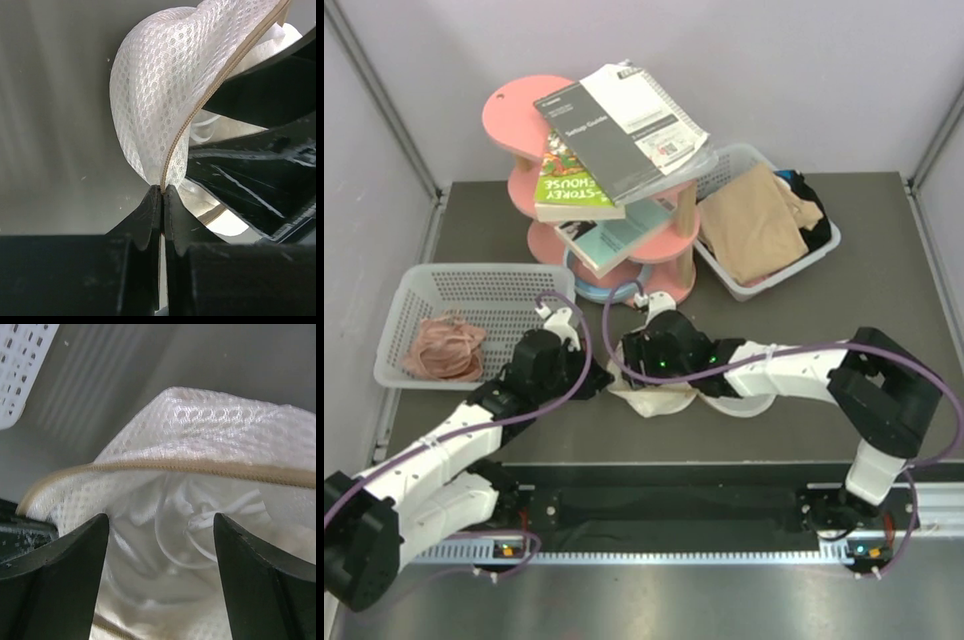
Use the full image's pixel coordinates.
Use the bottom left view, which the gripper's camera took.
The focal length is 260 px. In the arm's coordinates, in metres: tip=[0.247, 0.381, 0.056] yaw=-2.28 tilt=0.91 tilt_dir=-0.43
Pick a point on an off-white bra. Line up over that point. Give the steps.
Off-white bra: at (184, 534)
Going straight down, the gripper lands at: (174, 513)
Gap right in the image ≈ 0.007 m
Gap up in the image ≈ -0.014 m
Image right, in the arm's axes = (cos(yaw), sin(yaw)) = (cos(-2.28), sin(-2.28)) = (-0.651, -0.759)
Image up, in the arm's axes = (-sin(yaw), cos(yaw)) = (0.759, -0.651)
Move = gap right × image right + gap up × image up = 0.007 × (-0.651, -0.759) + (-0.014) × (0.759, -0.651) = (-0.015, 0.004) m
Target = tip + move = (0.247, 0.381) + (-0.015, 0.004) = (0.232, 0.385) m
Length of the move = √((-0.015)² + 0.004²) = 0.016 m
Lined up to begin with (within 0.02 m)? 0.016 < 0.02, so yes
